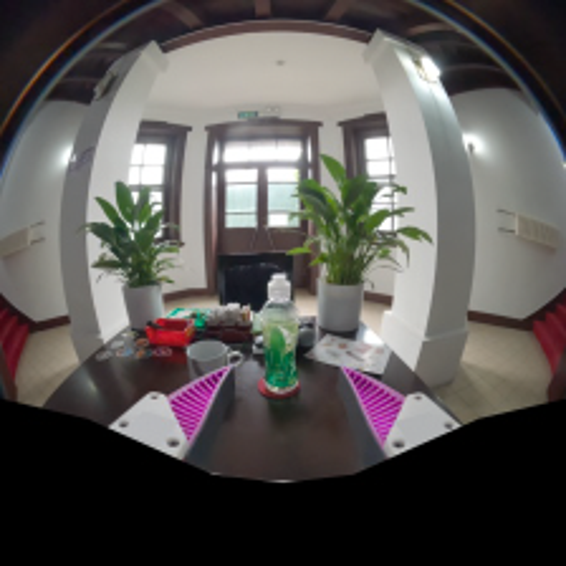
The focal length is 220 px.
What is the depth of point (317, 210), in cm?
64.7
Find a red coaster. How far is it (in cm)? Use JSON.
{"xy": [261, 385], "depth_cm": 42.3}
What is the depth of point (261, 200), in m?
3.66
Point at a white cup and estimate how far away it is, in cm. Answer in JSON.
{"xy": [200, 365], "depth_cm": 36.4}
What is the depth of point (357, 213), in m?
0.67
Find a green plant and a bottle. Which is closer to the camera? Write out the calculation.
Green plant: at (135, 258), depth ≈ 59.2 cm
Bottle: at (279, 317), depth ≈ 38.2 cm
Depths: 38.2 < 59.2
Answer: bottle
